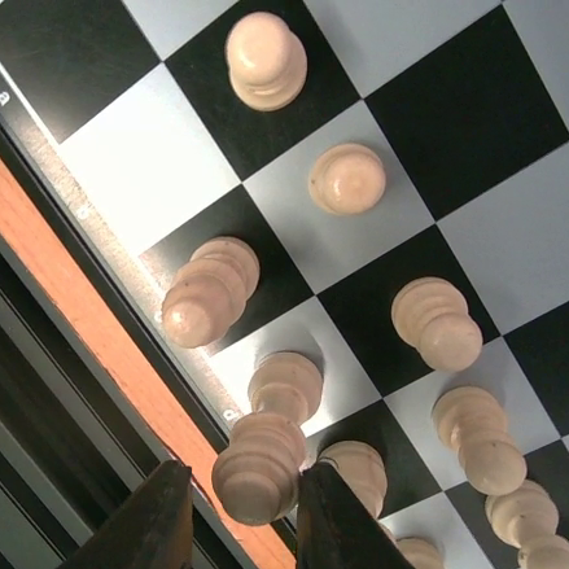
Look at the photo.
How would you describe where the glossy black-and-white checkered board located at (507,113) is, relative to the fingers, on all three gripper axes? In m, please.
right: 0.05, up: 0.06, forward: 0.04
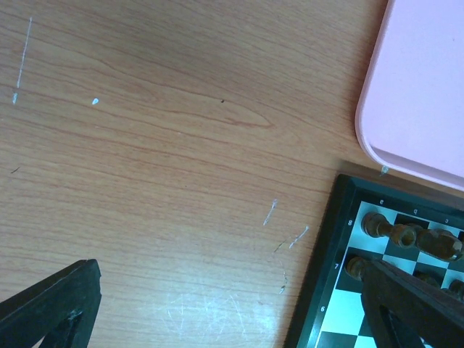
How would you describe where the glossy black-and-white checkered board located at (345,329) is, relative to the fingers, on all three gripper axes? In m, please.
right: 0.08, down: 0.12, forward: 0.07
